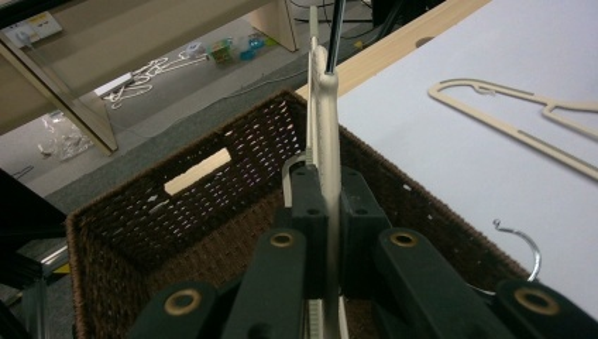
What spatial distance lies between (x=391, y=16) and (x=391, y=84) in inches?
41.83

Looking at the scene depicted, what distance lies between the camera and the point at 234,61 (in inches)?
71.74

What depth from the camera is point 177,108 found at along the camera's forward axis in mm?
1643

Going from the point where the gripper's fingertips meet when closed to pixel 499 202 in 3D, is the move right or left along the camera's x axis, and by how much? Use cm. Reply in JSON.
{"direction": "right", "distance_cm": 21.0}

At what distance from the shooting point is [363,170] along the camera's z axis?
0.289m

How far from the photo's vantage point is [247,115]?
33.0 cm

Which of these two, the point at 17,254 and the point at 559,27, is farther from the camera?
the point at 17,254

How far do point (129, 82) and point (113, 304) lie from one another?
201.7 cm

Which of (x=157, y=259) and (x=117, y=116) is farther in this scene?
(x=117, y=116)

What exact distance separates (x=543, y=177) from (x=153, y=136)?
157.3 cm

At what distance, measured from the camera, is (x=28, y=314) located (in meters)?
1.035

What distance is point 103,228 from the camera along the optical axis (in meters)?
0.297

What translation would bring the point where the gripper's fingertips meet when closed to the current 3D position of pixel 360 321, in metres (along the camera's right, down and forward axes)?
(0.047, 0.132, 0.166)

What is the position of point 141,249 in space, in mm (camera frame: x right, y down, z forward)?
(-176, 89, 341)

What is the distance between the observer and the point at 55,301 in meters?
1.070

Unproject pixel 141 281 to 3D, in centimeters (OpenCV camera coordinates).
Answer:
(-17.4, 12.4, 33.7)

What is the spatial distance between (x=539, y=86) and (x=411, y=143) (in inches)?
7.95

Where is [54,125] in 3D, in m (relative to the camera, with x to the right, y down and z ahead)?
(-1.441, -0.263, 1.788)

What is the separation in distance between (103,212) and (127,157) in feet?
4.411

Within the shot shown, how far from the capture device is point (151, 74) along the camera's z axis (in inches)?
76.02

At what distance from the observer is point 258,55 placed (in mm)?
1809

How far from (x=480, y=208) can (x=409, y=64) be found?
279mm

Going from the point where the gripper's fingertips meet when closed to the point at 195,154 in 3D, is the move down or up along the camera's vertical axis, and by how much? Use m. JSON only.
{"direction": "up", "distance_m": 0.023}

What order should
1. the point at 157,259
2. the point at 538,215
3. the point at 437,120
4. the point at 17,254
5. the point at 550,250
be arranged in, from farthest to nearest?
the point at 17,254 > the point at 437,120 > the point at 157,259 > the point at 538,215 > the point at 550,250

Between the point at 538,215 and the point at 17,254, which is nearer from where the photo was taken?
the point at 538,215

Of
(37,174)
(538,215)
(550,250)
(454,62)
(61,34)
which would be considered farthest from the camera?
(37,174)

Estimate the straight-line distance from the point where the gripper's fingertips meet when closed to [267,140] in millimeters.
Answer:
261
